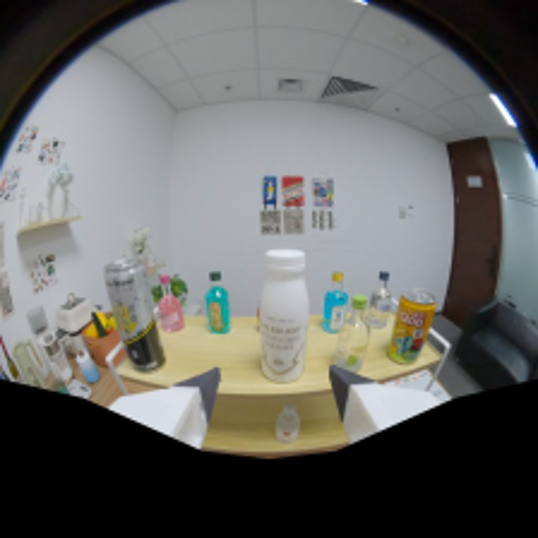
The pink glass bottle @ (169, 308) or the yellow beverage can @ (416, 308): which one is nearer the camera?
The yellow beverage can
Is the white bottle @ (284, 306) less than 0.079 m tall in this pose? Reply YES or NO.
NO
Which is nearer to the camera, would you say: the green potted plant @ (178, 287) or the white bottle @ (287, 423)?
The white bottle
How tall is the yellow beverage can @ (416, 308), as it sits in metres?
0.095 m
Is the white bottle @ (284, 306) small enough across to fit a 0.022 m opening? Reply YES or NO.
NO
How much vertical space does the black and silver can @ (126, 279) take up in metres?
0.142 m
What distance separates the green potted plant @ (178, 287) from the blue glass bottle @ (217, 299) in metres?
1.242 m
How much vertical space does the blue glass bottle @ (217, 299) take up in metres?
0.097 m
